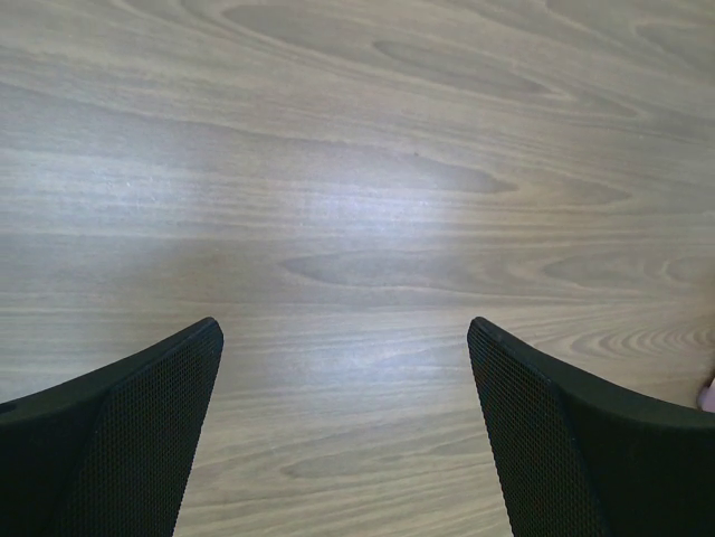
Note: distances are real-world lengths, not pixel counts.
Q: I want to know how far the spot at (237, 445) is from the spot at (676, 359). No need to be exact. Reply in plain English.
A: Measured in 3D, the distance from the spot at (237, 445) to the spot at (676, 359) is 43 centimeters.
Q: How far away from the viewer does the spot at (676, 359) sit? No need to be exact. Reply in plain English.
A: From the lens, the spot at (676, 359) is about 44 centimeters away.
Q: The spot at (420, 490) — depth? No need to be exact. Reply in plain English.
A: The depth of the spot at (420, 490) is 33 centimeters.
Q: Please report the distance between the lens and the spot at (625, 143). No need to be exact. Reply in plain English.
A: The depth at the spot at (625, 143) is 39 centimeters.
